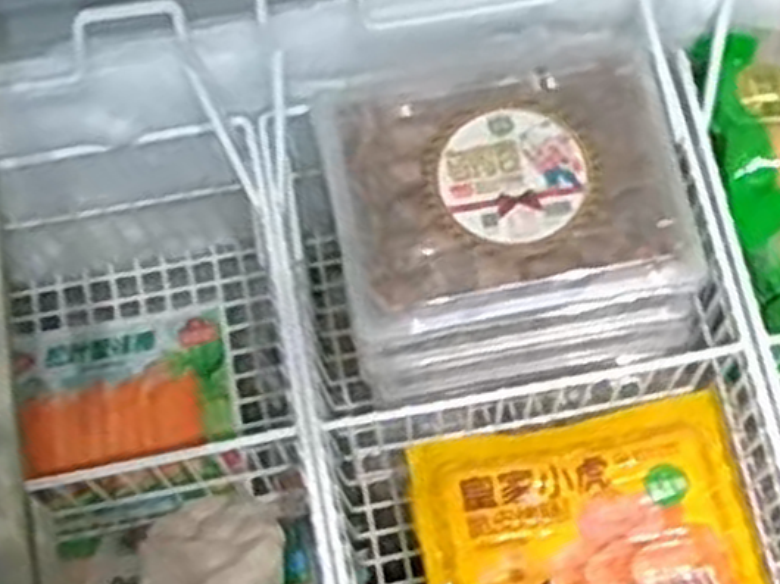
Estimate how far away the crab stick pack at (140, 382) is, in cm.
84.9
